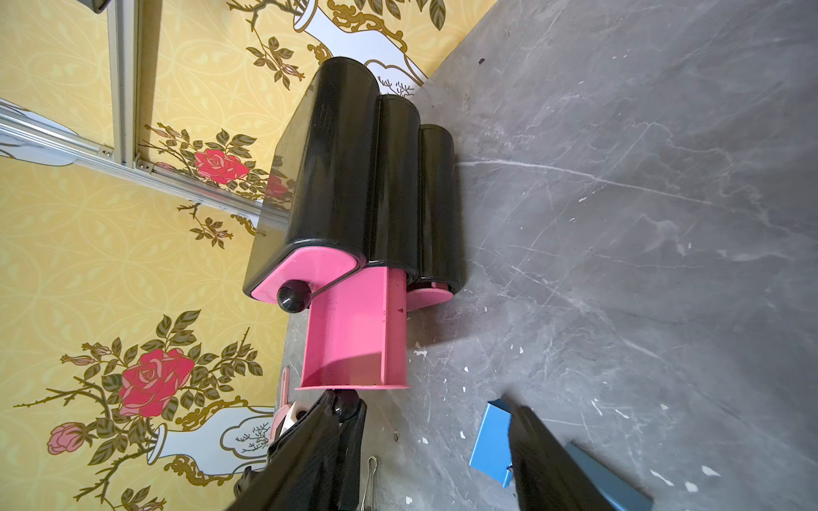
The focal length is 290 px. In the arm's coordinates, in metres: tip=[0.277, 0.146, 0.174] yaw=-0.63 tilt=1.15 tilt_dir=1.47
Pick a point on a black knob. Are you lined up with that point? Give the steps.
Black knob: at (294, 295)
Where the gripper would land if lowered vertically: (606, 413)
Error right in the picture ≈ -0.193 m
Error up in the picture ≈ 0.090 m
Picture right, in the arm's axes = (cos(yaw), sin(yaw)) = (cos(-0.63), sin(-0.63)) = (0.808, -0.589)
Picture up, in the arm's axes = (-sin(yaw), cos(yaw)) = (0.589, 0.808)
Move = error right * picture right + error up * picture up = -0.193 * (0.808, -0.589) + 0.090 * (0.589, 0.808) = (-0.103, 0.186) m
Target = tip + move = (0.277, 0.146) + (-0.103, 0.186) = (0.174, 0.332) m
Distance to move = sqrt((-0.103)^2 + 0.186^2) = 0.213 m
Lined up (within 0.02 m)? 0.213 >= 0.02, so no
